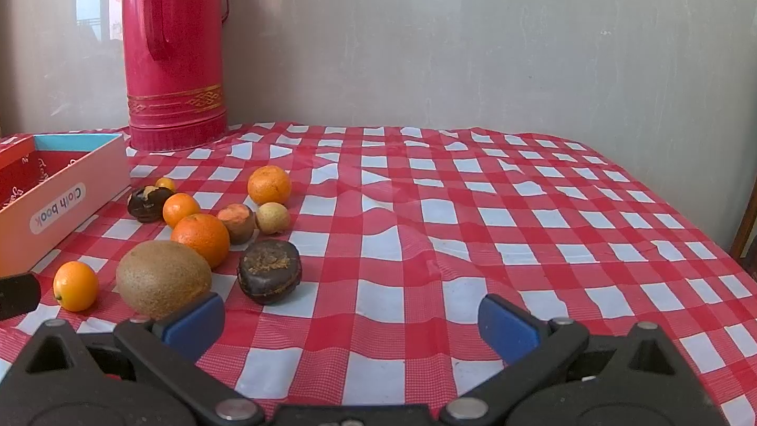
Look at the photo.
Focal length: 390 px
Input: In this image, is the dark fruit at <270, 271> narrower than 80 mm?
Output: yes
